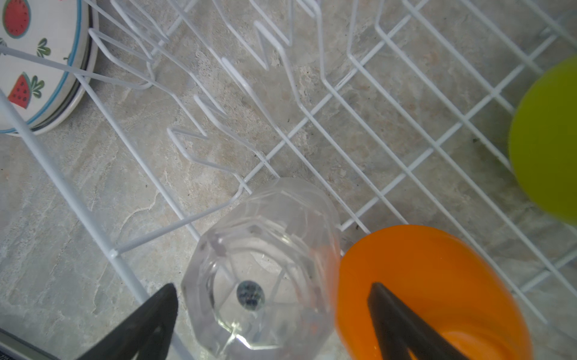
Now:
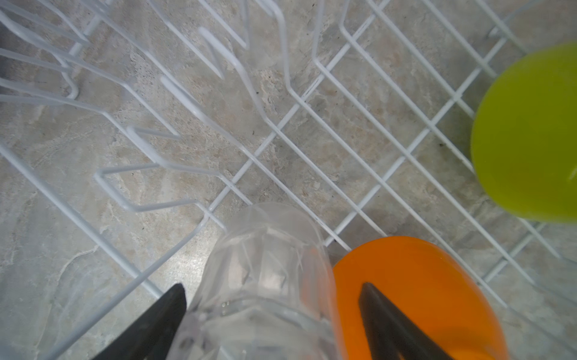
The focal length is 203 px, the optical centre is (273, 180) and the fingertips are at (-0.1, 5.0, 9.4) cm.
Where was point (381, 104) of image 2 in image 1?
[414, 100]
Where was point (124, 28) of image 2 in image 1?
[196, 28]
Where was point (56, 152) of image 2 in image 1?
[133, 126]
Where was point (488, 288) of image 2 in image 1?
[524, 298]
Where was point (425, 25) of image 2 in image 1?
[466, 25]
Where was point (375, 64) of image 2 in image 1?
[410, 62]
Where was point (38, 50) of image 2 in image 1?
[134, 43]
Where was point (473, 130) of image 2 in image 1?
[512, 126]
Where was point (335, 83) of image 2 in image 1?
[368, 78]
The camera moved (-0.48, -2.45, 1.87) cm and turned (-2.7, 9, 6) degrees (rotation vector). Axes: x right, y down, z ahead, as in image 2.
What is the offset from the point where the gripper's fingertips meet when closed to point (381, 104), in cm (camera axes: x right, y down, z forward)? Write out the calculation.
Match in image 1: (414, 100)
Lens distortion: small
Without the rotation = (414, 100) rotated by (2.7, -9, -6) degrees = (365, 84)
Shift in y = 84 - 104 = -20 px
Pixels from centre = 84 - 180 = -96 px
Depth = (focal length * move down - pixels from centre * move ahead) / shift = (203 * (-2.45) - (-96) * 1.87) / (-20) = (-497.35 - (-179.52)) / (-20) = -317.83 / (-20) = 15.9 cm
Right of the camera ≈ 8.6 cm
Down from the camera ≈ -5.6 cm
Offset = (right, down, depth) - fingertips = (8.6, -5.6, 15.9) - (-0.1, 5.0, 9.4) = (8.7, -10.6, 6.5) cm
Is that point where the fingertips would close? no
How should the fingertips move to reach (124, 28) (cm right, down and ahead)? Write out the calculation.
Match in image 1: (196, 28)
Lens distortion: small, but non-square pixels can throw off triangulation
Depth ≈ 16.5 cm
Right of the camera ≈ -12.1 cm
Down from the camera ≈ -11.6 cm
Offset = (right, down, depth) - fingertips = (-12.1, -11.6, 16.5) - (-0.1, 5.0, 9.4) = (-12.0, -16.6, 7.1) cm
Is that point where the fingertips would close? no
